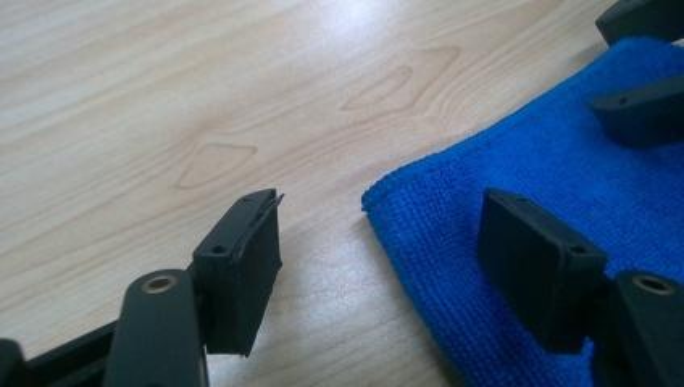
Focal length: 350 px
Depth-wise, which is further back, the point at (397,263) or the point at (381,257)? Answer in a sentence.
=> Comparing the point at (397,263) with the point at (381,257), the object at greater depth is the point at (381,257).
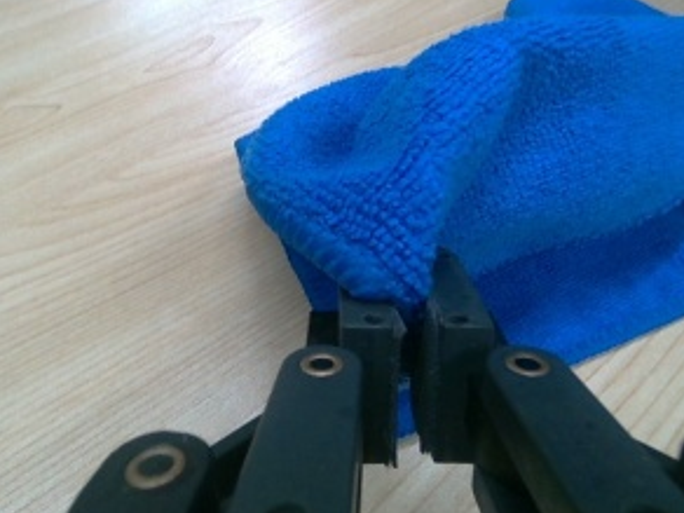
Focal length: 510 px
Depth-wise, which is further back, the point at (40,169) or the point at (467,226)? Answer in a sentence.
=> Comparing the point at (40,169) with the point at (467,226), the object at greater depth is the point at (40,169).
